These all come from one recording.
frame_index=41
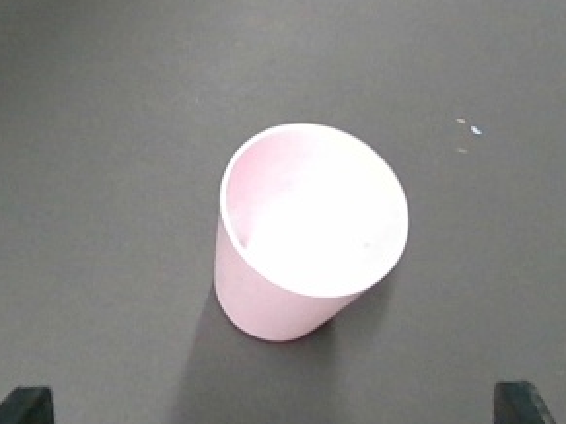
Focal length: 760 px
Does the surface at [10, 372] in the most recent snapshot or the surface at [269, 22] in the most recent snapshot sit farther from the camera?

surface at [269, 22] in the most recent snapshot

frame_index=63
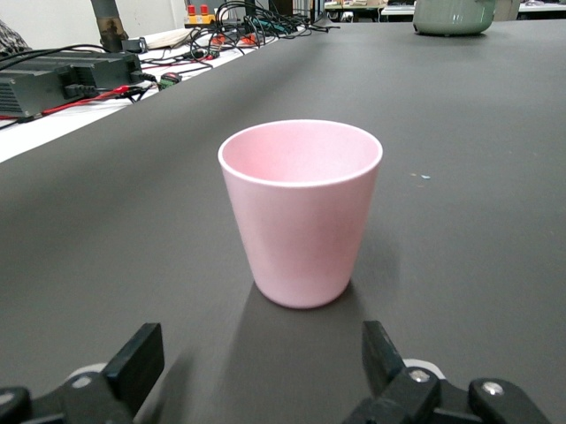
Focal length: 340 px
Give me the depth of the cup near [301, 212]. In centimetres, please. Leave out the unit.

13.9

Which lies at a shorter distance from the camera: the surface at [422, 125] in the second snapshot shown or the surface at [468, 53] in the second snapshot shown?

surface at [422, 125] in the second snapshot shown

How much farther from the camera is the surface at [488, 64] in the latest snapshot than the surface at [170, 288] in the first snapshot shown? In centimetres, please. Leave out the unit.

35.2

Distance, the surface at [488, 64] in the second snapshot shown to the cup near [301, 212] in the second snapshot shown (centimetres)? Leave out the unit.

76.8

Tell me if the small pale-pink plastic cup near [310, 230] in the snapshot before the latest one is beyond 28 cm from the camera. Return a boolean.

true

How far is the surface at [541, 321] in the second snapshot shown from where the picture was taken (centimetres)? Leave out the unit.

16.9

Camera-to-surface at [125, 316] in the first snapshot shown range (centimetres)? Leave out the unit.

34.1

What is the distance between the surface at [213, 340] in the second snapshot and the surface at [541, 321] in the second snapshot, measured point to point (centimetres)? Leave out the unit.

16.3

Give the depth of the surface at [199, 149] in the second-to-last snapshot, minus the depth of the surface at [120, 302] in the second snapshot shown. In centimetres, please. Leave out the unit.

20.1

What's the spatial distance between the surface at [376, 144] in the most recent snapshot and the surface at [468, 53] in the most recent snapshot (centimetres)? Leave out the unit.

84.0

